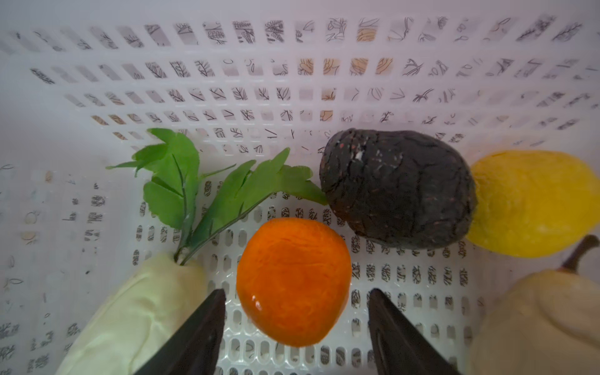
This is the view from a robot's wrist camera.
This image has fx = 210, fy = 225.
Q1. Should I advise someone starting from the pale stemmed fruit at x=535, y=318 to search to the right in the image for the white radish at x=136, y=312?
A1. no

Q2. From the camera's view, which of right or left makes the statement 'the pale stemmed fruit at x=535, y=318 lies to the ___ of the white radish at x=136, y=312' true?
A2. right

